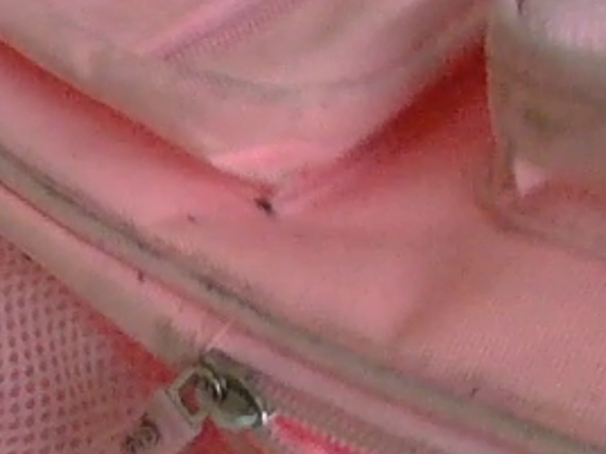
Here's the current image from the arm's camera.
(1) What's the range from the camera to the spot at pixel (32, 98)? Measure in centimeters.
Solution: 16.6
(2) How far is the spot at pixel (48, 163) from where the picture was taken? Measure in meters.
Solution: 0.157
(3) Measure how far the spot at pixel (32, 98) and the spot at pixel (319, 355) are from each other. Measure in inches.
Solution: 3.0
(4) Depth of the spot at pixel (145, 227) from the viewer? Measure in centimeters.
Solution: 15.0
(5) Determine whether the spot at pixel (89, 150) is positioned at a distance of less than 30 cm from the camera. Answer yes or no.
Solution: Yes.
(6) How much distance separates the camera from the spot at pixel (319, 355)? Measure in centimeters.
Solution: 13.4
